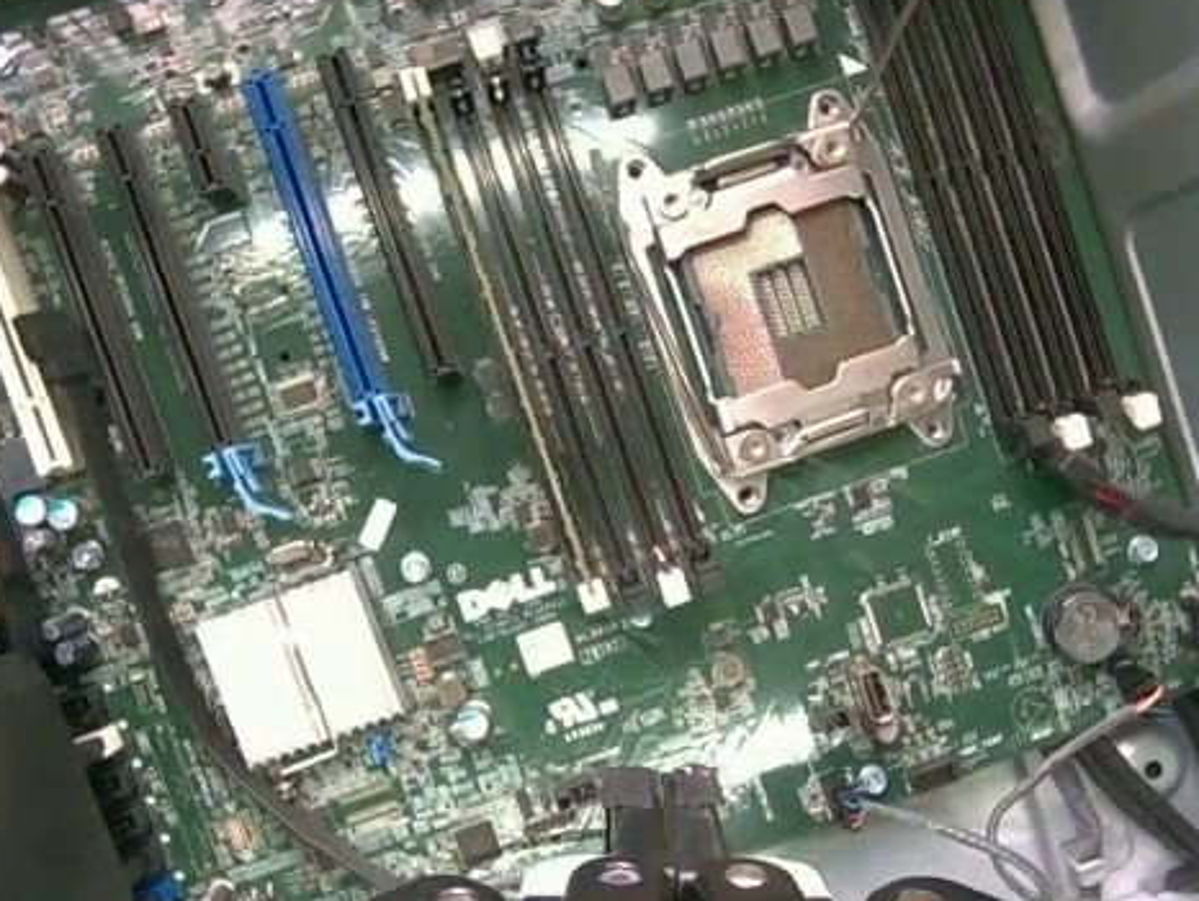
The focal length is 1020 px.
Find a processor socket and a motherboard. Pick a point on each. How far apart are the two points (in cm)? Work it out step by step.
Processor socket: pixel (793, 312), depth ≈ 28.0 cm
Motherboard: pixel (582, 351), depth ≈ 27.4 cm
Difference in the image plane ≈ 5.9 cm
Depth difference = 28.0 − 27.4 = 0.6 cm
Straight-line distance = √(difference in the image plane² + depth difference²) = √(5.9² + 0.6²) = 5.9 cm
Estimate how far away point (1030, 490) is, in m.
0.287
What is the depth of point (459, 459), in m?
0.279
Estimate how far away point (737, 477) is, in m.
0.281
